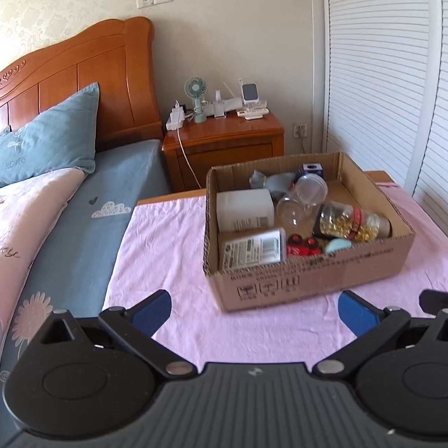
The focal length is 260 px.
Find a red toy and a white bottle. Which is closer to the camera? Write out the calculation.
Red toy: at (301, 246), depth ≈ 32.1 cm
White bottle: at (243, 210), depth ≈ 37.2 cm
Compare the depths: 32.1 < 37.2
Answer: red toy
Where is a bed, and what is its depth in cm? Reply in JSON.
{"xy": [68, 220], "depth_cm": 62.9}
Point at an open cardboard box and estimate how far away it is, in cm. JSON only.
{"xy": [312, 279], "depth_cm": 28.4}
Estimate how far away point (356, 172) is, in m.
0.41
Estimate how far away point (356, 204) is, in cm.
42.1
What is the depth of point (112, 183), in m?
0.77
